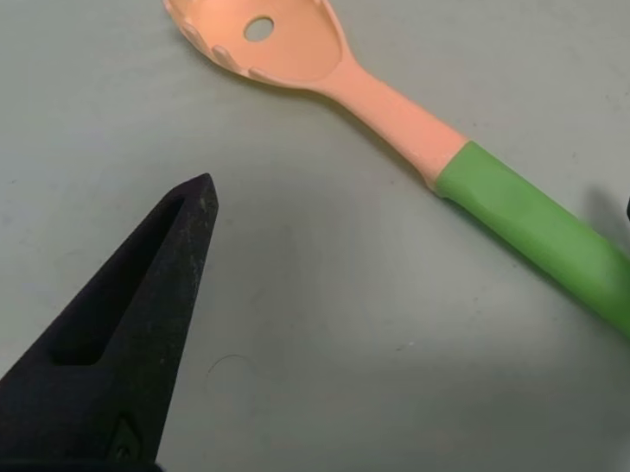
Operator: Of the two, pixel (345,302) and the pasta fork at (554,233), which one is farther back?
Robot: Pixel (345,302).
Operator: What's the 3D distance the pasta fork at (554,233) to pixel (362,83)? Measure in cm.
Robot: 6.2 cm.
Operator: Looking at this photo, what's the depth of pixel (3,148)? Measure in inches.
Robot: 7.2 in.
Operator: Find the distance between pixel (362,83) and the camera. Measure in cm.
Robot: 14.4 cm.
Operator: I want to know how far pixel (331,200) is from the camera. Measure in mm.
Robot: 151 mm.
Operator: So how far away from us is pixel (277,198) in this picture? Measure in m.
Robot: 0.155 m.
